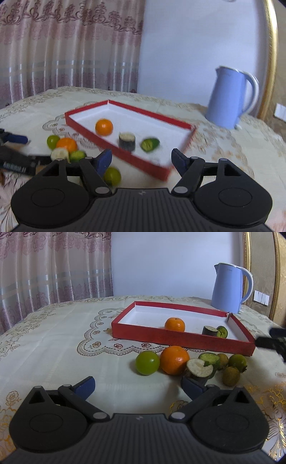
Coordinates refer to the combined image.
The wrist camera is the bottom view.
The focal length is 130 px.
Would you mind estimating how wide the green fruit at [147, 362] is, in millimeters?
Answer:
Probably around 33 millimeters.
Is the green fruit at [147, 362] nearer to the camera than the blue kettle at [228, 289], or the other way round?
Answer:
It looks like the green fruit is nearer.
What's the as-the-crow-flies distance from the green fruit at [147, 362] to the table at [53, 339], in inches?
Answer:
9.4 inches or so.
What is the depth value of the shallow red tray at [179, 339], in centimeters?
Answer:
I'd say 23.7 centimeters.
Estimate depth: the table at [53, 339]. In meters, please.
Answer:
Around 0.270 meters.
